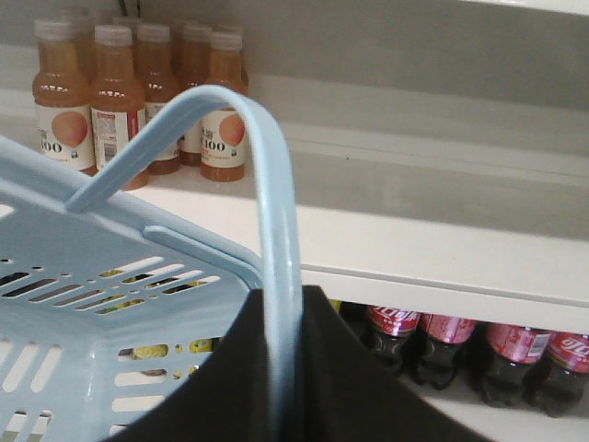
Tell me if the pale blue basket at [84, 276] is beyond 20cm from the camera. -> Yes
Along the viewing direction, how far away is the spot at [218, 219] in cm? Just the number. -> 53.8
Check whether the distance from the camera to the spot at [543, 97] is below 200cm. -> Yes
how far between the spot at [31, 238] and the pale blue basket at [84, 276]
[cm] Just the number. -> 6.7
